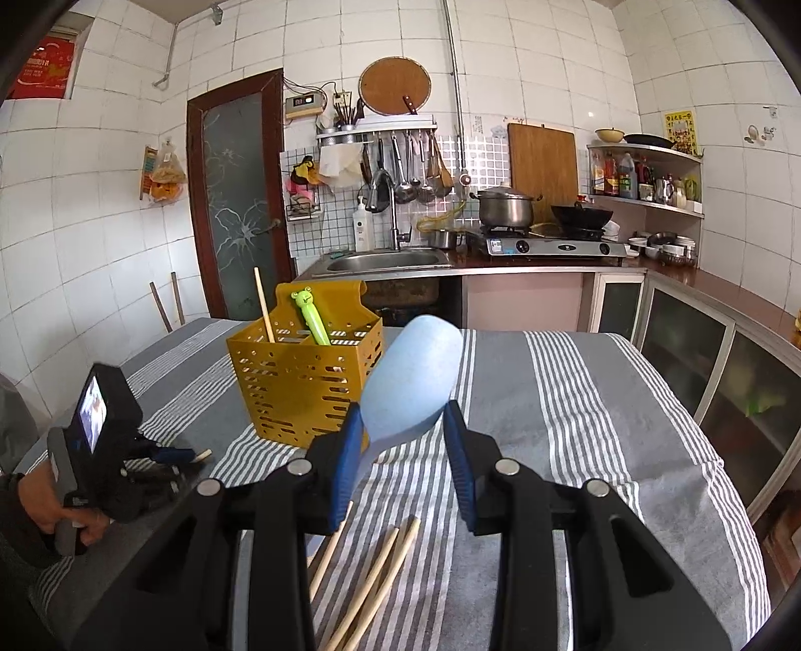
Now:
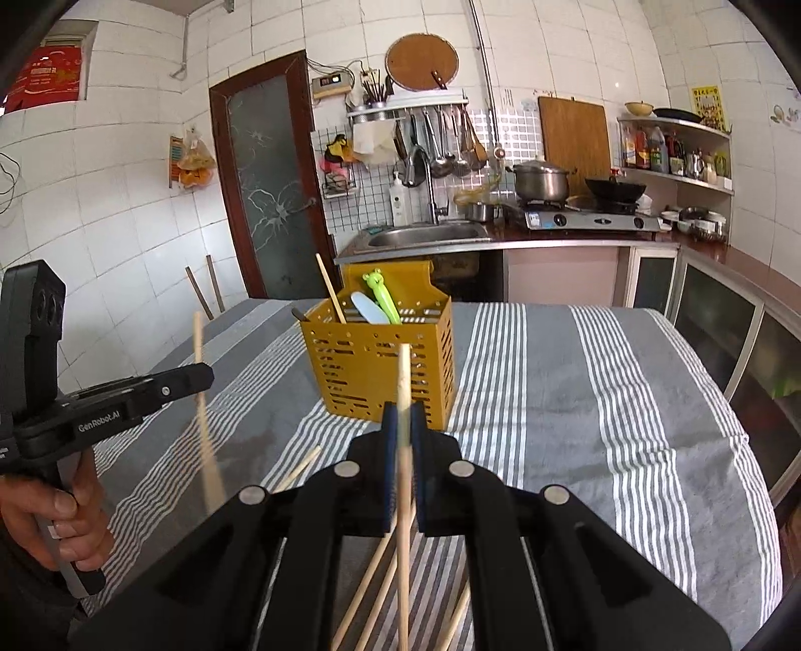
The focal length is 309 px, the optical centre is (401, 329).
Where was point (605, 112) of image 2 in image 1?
[574, 140]
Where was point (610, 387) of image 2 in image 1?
[563, 416]
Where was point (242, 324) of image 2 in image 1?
[192, 342]
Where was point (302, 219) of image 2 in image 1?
[266, 240]
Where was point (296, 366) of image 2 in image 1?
[234, 387]
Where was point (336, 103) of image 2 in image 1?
[307, 124]
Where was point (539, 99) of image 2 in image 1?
[509, 126]
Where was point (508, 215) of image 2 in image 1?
[471, 242]
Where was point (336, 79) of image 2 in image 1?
[309, 99]
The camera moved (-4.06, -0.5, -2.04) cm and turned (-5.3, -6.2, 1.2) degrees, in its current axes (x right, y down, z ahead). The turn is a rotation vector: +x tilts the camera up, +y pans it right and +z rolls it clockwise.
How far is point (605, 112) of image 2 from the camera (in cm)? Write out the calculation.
Same point in image 1: (574, 140)
Lens distortion: too large to triangulate
Depth by eye ≈ 112.9 cm
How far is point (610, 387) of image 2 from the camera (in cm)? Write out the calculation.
Same point in image 1: (563, 416)
Lens distortion: too large to triangulate
Depth by eye ≈ 32.6 cm
